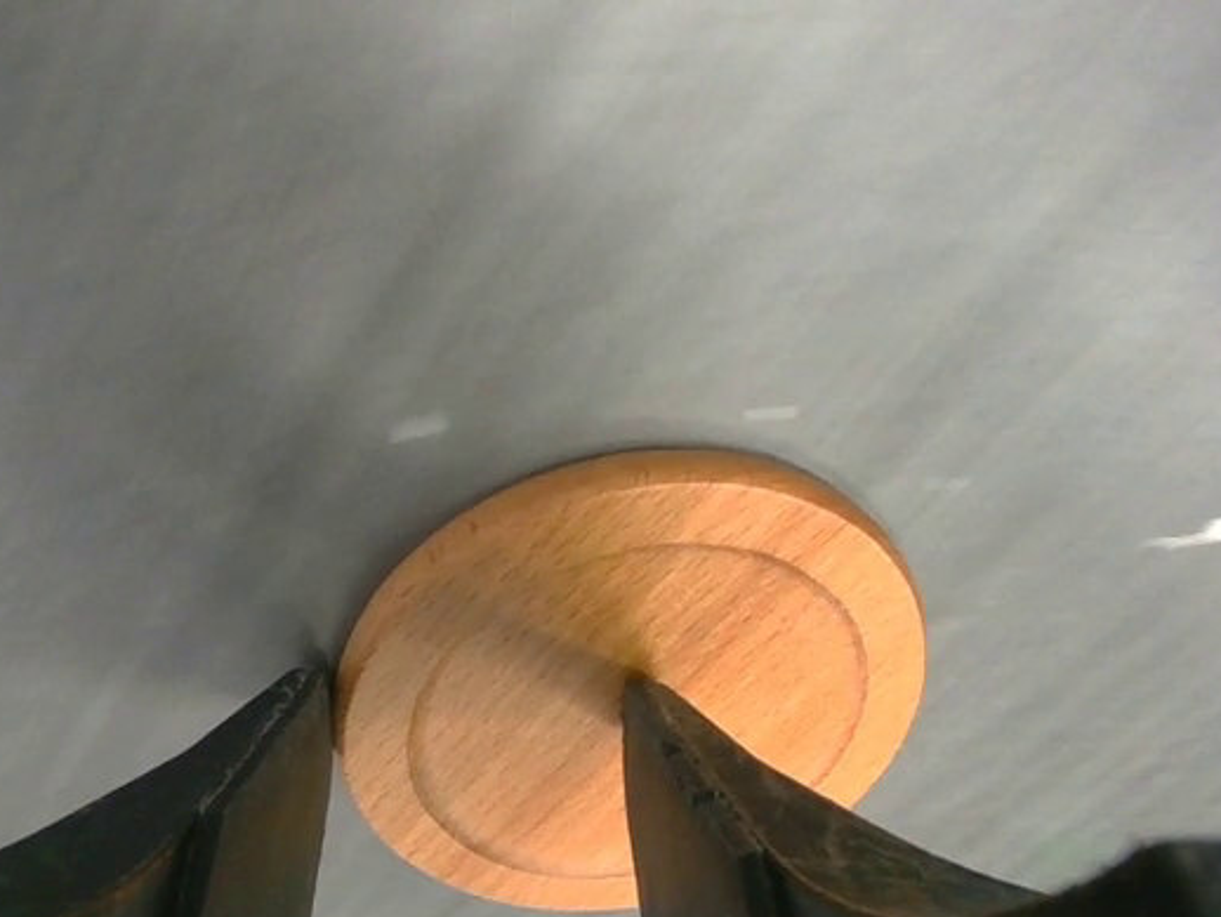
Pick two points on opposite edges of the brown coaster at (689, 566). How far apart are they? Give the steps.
Physical size: about 8.5 cm
Edges: (357, 799), (887, 546)
Apparent size = sqrt((887 - 357)^2 + (799 - 546)^2) = 587 px
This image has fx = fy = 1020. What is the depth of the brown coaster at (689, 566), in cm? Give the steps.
Depth = focal length * physical size / apparent size = 1020 * 8.5 / 587 = 14.8 cm
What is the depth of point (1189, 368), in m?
0.135
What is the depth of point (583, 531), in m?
0.132
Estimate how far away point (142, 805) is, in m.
0.093
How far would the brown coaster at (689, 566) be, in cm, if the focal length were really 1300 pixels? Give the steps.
Depth = focal length * physical size / apparent size = 1300 * 8.5 / 587 = 18.8 cm
